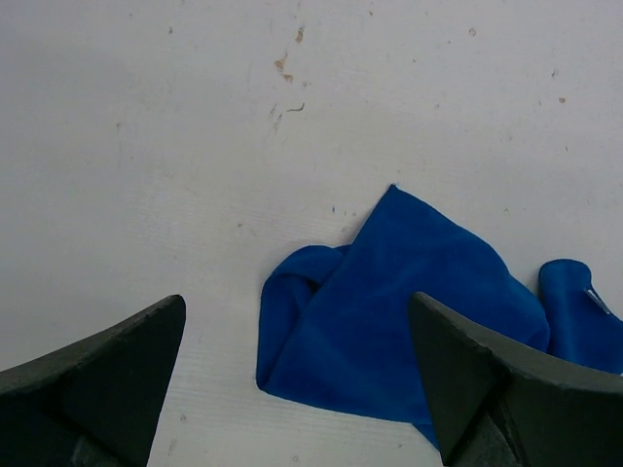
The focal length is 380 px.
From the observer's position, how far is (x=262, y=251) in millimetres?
305

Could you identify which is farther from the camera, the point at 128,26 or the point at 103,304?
the point at 128,26

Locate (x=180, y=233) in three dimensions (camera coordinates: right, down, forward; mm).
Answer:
(-108, -2, 297)

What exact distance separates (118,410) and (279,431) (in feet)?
0.745

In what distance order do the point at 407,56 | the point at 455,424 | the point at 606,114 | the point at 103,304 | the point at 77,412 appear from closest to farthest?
1. the point at 77,412
2. the point at 455,424
3. the point at 103,304
4. the point at 407,56
5. the point at 606,114

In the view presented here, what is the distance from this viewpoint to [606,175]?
0.358 m

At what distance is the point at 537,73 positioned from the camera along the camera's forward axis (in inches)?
14.03

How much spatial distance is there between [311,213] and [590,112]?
291mm

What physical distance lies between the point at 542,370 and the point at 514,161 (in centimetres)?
31.7

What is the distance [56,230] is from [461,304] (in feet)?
1.048

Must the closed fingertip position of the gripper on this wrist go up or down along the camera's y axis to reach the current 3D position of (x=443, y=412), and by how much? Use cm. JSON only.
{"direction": "down", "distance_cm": 2.7}

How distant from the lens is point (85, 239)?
286 mm

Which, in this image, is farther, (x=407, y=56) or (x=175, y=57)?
(x=407, y=56)

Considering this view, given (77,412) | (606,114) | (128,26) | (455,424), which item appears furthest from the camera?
(606,114)

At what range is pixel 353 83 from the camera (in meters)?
0.328

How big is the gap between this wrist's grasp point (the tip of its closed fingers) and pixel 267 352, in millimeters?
164

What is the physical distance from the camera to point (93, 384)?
0.085m

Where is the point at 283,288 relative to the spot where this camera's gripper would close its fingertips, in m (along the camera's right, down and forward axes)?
(-0.018, 0.016, 0.149)

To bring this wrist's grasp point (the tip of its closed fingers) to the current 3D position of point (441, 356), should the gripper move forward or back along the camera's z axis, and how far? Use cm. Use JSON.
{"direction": "back", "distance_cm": 3.7}

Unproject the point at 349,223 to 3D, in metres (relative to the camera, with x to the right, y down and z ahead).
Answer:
(0.027, -0.011, 0.317)

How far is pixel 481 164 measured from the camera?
340 millimetres

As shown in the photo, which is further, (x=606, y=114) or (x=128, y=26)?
(x=606, y=114)

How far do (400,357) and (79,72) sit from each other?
338mm

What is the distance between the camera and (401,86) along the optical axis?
33.5 cm

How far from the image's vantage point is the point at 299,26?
325 mm

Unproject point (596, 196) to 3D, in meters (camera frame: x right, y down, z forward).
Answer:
(0.263, -0.038, 0.355)

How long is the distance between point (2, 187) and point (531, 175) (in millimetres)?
438
